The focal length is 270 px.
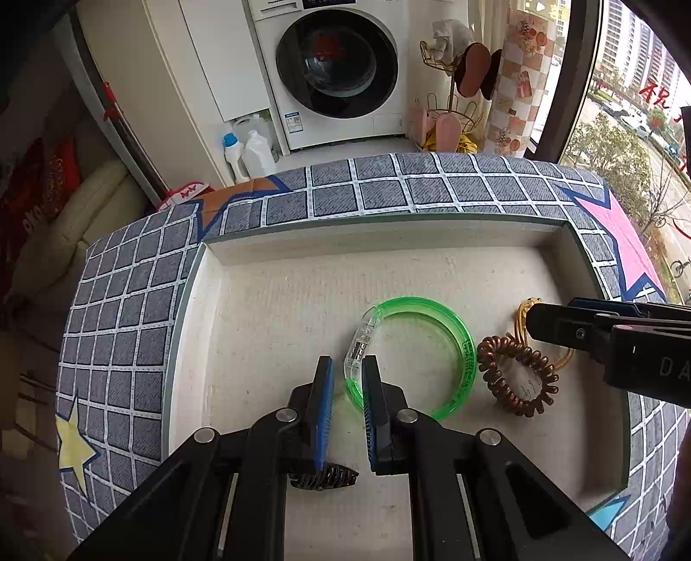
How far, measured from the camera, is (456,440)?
0.065 metres

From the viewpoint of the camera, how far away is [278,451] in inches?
2.39

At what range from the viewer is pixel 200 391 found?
0.154m

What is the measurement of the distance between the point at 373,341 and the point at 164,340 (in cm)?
17.0

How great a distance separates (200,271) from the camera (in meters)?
0.177

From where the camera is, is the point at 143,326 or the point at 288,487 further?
the point at 143,326

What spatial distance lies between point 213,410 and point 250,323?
67 millimetres

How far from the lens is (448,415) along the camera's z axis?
0.402ft

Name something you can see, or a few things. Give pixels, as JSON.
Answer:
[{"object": "green bangle", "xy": [415, 354]}]

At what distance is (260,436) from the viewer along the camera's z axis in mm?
65

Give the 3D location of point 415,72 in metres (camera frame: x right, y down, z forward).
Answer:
(0.302, -0.925, 0.890)

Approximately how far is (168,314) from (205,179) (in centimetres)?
95.7

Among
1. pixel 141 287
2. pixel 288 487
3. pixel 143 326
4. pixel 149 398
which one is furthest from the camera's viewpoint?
pixel 141 287

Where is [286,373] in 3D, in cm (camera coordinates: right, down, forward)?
(-3.7, 5.8, 15.7)

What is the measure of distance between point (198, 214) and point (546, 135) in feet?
3.886

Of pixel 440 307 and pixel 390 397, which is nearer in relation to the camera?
pixel 390 397

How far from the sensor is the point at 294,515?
0.110 m

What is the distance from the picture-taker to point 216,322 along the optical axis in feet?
0.597
